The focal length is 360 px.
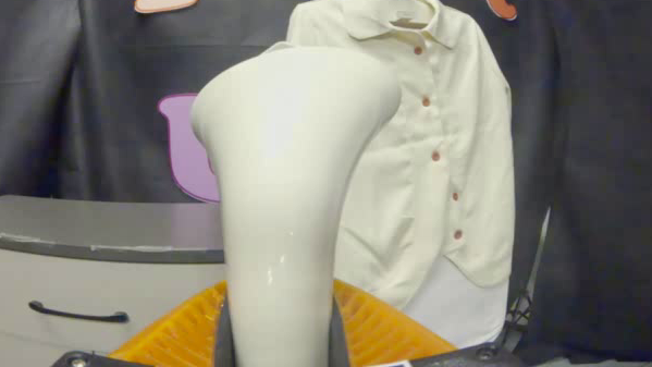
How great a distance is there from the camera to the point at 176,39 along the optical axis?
727 millimetres

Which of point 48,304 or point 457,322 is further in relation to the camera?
point 457,322

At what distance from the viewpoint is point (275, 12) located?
792 mm

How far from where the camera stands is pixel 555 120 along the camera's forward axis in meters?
1.128

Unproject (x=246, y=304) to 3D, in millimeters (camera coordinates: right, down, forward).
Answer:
(-24, 46, 108)

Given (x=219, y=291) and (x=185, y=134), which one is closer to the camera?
(x=219, y=291)

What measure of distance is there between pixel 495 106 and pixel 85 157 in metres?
0.856

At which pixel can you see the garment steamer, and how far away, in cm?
(284,180), 11.3 cm

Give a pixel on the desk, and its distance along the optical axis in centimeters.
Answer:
(69, 229), 34.0 centimeters

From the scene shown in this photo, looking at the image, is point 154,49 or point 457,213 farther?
point 154,49

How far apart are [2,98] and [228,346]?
738 millimetres

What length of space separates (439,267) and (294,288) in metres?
0.501

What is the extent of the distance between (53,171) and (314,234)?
0.775 m

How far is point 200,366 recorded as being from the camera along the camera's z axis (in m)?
0.085

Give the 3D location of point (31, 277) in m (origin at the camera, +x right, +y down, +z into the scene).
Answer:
(-0.295, 0.130, 0.265)

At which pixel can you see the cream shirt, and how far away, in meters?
[450,158], 0.560 meters

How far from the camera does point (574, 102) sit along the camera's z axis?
3.535ft

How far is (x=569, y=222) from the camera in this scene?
1.122 meters

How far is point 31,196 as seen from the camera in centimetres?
55.0

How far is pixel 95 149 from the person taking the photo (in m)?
0.696
